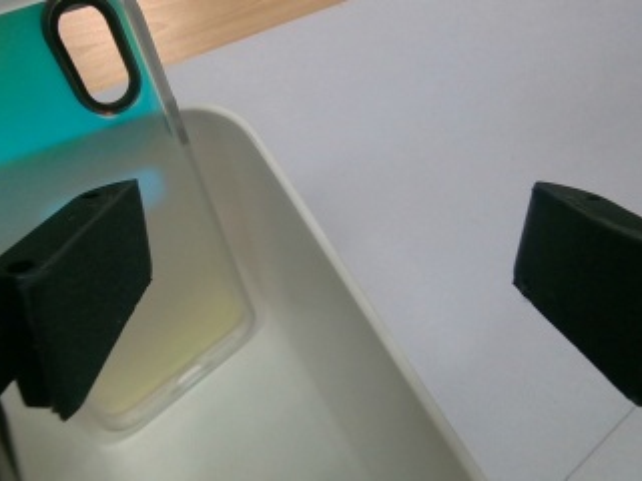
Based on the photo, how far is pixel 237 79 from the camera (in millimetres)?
265

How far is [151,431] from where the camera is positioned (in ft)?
0.57

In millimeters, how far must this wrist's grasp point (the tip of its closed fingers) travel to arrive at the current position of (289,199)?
22

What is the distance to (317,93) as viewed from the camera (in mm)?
270

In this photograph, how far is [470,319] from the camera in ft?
0.72

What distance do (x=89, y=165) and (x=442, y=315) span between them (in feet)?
0.56

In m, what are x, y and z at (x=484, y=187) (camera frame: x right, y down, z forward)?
(0.096, -0.031, 0.258)

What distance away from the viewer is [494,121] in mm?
283

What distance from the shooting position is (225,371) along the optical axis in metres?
0.19

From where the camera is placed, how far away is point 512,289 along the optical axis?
0.759 ft

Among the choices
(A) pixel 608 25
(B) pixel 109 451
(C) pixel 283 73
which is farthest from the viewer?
(A) pixel 608 25

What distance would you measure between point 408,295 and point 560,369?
0.269ft

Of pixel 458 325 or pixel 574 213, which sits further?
pixel 458 325

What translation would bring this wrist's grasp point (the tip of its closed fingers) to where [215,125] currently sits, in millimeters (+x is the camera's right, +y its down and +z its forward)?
(-34, -32, 28)

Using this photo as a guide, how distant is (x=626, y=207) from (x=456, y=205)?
0.11 m

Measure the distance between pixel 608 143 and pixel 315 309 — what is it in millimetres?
253

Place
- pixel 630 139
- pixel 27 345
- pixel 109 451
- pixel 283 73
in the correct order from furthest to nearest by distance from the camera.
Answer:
pixel 630 139, pixel 283 73, pixel 109 451, pixel 27 345

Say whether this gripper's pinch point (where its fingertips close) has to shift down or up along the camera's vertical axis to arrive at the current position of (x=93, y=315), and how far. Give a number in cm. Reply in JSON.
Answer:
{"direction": "down", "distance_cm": 1.8}

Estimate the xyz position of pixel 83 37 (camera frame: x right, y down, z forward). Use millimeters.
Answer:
(-154, -132, 274)

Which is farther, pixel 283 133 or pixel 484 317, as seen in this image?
pixel 283 133

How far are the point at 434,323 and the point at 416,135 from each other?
117 millimetres

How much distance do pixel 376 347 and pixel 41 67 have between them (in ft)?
0.36

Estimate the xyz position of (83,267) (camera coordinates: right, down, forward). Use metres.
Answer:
(-0.041, 0.005, 0.072)

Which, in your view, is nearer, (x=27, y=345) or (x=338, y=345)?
(x=27, y=345)

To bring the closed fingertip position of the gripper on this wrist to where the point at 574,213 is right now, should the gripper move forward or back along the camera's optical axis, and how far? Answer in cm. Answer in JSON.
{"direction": "back", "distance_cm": 2.6}

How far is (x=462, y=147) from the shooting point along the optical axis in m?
0.27

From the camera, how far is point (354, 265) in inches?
8.76
